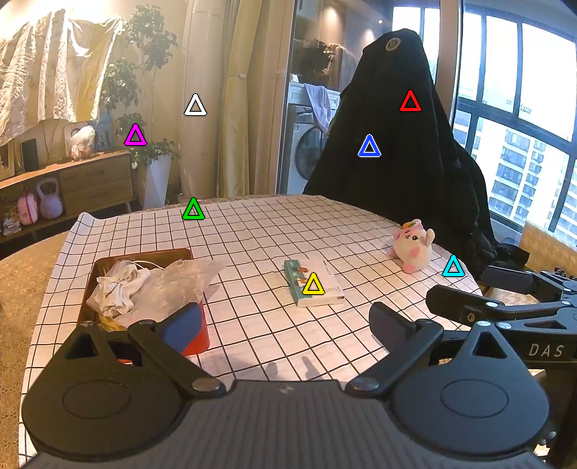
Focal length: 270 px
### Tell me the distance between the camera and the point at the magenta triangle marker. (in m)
1.572 meters

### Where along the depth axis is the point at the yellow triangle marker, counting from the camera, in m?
0.458 meters

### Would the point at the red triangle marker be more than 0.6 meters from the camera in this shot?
yes

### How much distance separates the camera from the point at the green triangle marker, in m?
0.742 meters

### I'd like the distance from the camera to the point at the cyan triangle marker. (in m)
0.585 meters

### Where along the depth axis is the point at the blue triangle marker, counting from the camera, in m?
0.901 meters

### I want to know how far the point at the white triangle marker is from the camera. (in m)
1.589 meters

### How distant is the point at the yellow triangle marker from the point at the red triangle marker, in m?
0.759 meters

